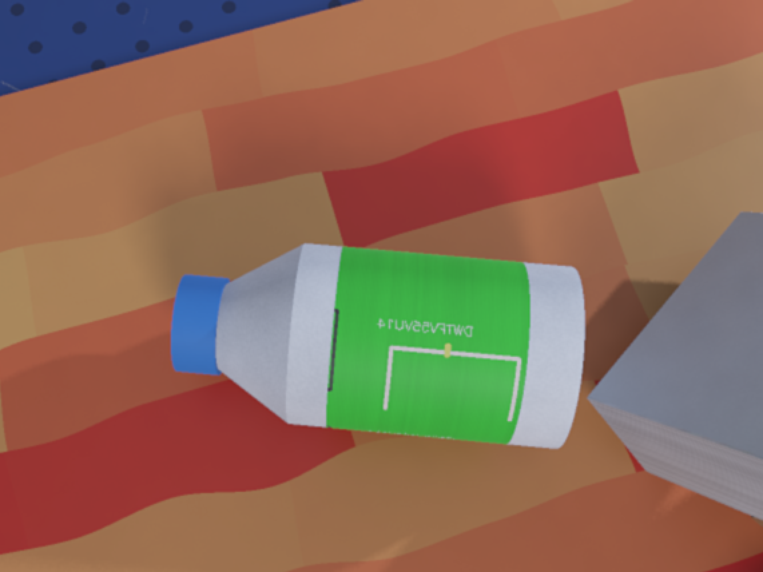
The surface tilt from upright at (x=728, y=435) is 35°.
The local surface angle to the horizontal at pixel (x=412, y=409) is 56°.
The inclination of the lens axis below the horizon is 73°.
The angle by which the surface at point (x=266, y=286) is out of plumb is 51°.
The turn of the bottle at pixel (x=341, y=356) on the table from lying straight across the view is 5°.
